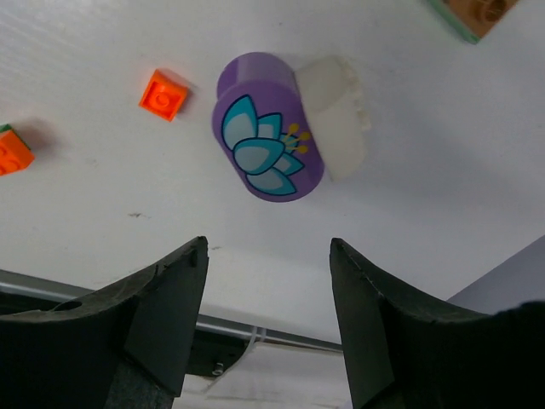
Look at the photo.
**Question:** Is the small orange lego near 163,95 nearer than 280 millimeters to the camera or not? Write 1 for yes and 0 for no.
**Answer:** 1

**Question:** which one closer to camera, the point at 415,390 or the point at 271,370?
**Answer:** The point at 415,390.

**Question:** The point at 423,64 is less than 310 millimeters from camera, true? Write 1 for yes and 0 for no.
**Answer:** 1

